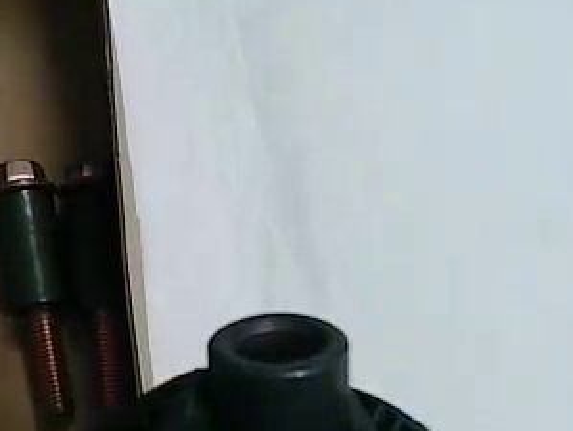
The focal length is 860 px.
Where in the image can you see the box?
[104,75]

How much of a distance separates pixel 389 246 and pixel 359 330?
1.08 inches

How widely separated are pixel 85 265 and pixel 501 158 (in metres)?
0.129

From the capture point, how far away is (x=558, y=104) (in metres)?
0.272

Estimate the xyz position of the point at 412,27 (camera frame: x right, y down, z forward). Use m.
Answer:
(0.040, -0.059, 0.280)

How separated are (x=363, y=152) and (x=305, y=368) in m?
0.153

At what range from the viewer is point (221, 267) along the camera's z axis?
0.258 m

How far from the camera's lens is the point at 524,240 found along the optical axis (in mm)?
259

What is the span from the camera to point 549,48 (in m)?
0.277

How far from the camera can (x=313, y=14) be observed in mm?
281

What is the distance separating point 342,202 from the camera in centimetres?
26.4

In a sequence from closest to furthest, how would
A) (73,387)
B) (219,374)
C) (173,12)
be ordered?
(219,374), (73,387), (173,12)

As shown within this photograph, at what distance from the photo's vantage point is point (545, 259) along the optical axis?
25.8 centimetres

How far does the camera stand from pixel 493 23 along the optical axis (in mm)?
280

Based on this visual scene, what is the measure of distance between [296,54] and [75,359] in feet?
0.380

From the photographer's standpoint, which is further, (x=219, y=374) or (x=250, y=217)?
(x=250, y=217)

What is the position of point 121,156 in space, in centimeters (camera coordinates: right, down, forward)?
(-4.0, -1.4, 21.1)

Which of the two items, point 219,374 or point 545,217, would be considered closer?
point 219,374
